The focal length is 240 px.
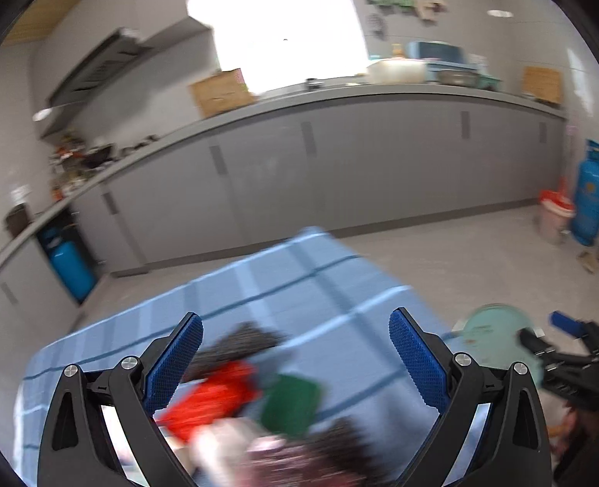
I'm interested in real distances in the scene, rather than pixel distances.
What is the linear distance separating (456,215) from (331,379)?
1.355m

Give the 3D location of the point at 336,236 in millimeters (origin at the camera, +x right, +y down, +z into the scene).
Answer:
(202, -38, 1289)

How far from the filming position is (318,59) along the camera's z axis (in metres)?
1.215

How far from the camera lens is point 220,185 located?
111.6cm

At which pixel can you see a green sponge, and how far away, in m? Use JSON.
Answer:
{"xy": [293, 402], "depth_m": 0.193}

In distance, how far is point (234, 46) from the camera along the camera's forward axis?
1.139 metres

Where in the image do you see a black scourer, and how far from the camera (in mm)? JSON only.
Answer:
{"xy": [239, 340], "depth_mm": 213}

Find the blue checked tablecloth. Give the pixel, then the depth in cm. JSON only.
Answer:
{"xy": [316, 275], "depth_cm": 38.0}

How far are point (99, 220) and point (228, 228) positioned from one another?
0.987 meters

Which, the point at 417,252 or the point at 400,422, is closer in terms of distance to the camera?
the point at 400,422

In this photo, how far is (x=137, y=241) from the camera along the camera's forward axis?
1301 mm

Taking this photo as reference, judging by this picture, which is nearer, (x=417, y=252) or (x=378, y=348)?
(x=378, y=348)

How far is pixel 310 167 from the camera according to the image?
3.515 ft

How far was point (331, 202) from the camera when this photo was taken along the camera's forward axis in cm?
117.2

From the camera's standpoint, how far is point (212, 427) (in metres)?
0.157

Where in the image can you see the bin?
(493, 325)

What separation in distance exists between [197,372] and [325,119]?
3.378 ft

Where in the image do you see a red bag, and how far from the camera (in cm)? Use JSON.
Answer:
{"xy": [215, 398], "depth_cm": 18.6}

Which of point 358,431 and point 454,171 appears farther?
point 454,171

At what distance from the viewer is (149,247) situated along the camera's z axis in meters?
1.329

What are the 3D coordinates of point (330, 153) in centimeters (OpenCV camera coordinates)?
(14.3, -41.0, 103.0)

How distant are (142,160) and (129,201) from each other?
0.283 meters
